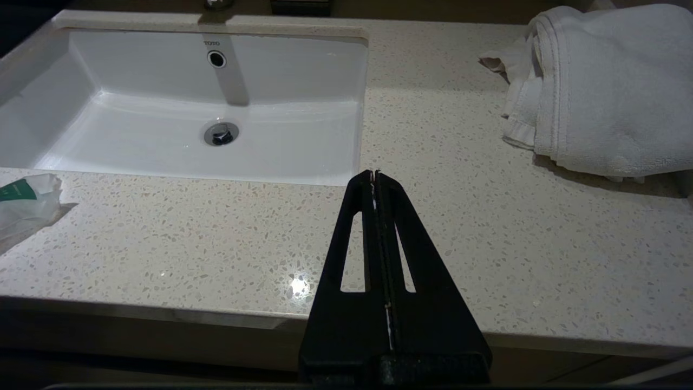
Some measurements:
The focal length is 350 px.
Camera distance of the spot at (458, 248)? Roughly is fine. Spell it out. Two hundred eighty-one millimetres
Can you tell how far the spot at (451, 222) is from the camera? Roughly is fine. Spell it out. Two hundred ninety-five millimetres
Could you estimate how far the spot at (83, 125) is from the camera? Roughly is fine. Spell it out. Five hundred sixty-four millimetres
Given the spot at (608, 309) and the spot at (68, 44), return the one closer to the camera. The spot at (608, 309)
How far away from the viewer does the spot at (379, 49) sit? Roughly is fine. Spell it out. Four hundred sixty-five millimetres
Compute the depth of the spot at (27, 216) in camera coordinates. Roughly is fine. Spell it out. Two hundred ninety-one millimetres
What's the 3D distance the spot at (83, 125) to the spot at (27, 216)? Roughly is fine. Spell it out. Three hundred forty-four millimetres
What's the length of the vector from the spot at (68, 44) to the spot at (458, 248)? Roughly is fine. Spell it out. Six hundred fifty-nine millimetres
